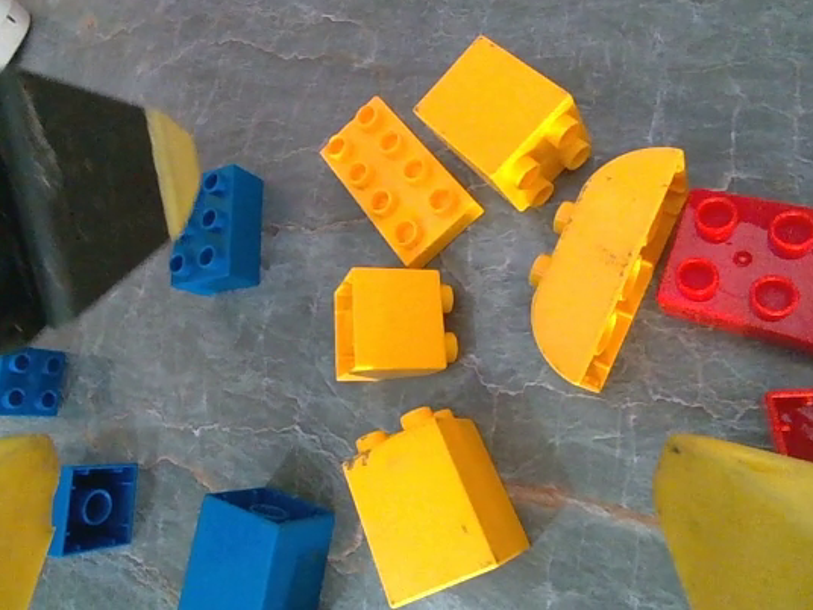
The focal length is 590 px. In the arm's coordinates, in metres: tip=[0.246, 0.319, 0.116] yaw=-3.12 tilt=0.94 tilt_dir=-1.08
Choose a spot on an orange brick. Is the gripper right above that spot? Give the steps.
Orange brick: pixel (437, 504)
Going straight down, the gripper lands at: (533, 462)
Offset right in the picture ≈ -0.017 m
Offset up in the picture ≈ -0.010 m
Picture right, in the arm's axes = (cos(yaw), sin(yaw)) = (cos(-3.12), sin(-3.12)) = (-1.000, -0.022)
Picture up, in the arm's axes = (-sin(yaw), cos(yaw)) = (0.022, -1.000)
Move = offset right × picture right + offset up × picture up = -0.017 × (-1.000, -0.022) + (-0.010) × (0.022, -1.000) = (0.017, 0.010) m
Target = tip + move = (0.246, 0.319) + (0.017, 0.010) = (0.263, 0.329) m
Length of the move = √(0.017² + 0.010²) = 0.01972 m
Lined up (within 0.02 m)? 0.01972 < 0.02, so yes
